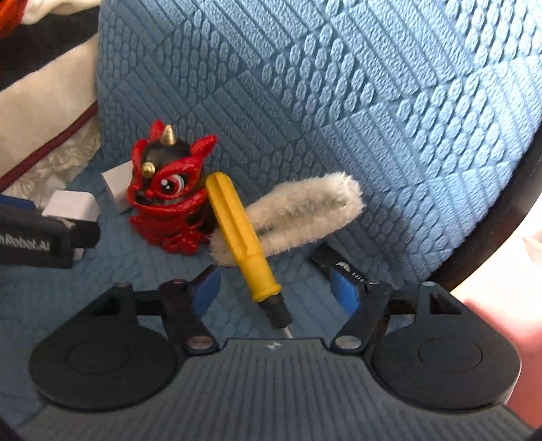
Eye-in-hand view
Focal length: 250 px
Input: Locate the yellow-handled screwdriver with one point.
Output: column 241, row 231
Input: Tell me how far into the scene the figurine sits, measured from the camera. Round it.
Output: It's about 15 cm away.
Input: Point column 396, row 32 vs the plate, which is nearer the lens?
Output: There isn't a plate in this view.
